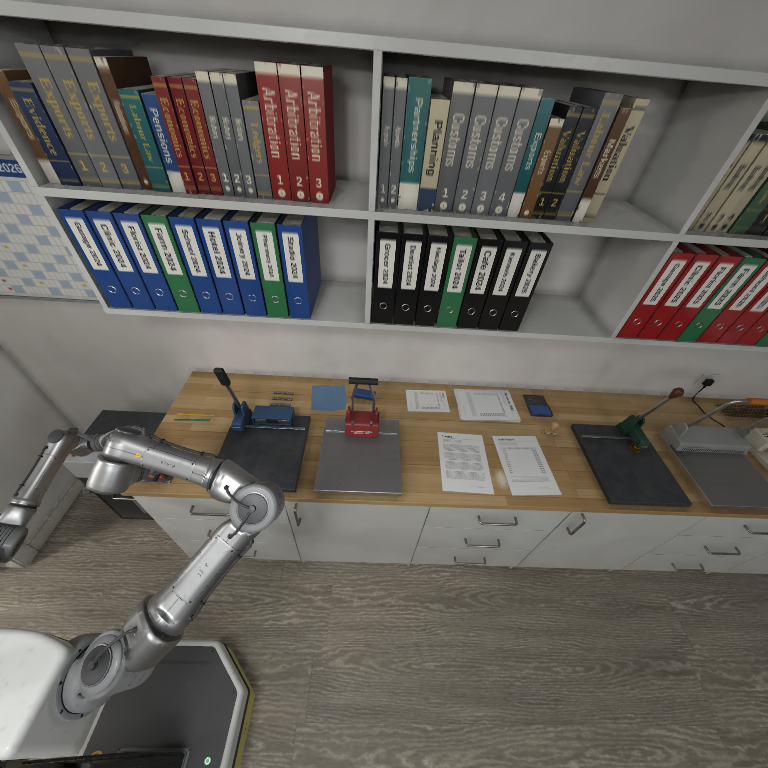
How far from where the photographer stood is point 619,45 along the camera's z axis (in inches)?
36.14

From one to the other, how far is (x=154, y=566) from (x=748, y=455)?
307.9 cm

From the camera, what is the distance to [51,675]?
617mm

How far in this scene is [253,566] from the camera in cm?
189.8

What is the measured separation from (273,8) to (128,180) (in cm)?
58.6

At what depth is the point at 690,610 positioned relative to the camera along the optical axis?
6.186ft

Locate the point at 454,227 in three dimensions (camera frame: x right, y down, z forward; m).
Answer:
(0.224, -0.497, 1.073)

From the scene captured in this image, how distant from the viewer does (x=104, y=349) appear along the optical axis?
1663 mm

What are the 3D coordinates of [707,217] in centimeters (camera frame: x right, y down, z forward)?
(93.3, -48.0, 97.4)

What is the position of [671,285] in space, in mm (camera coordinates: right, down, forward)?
(930, -319, 1093)

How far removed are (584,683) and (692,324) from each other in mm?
1715

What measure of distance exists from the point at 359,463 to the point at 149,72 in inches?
53.53

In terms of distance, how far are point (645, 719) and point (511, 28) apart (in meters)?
2.711

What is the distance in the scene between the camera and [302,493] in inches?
51.82

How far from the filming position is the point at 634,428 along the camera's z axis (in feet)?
5.031

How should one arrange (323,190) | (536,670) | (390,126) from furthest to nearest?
(536,670)
(323,190)
(390,126)

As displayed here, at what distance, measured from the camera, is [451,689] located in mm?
1582

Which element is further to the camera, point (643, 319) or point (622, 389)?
point (622, 389)

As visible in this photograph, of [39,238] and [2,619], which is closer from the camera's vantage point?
[39,238]

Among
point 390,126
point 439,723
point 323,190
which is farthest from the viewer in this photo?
point 439,723

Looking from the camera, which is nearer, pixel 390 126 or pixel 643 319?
pixel 390 126

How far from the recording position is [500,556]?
5.866 feet

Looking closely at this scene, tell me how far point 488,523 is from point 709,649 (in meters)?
1.524
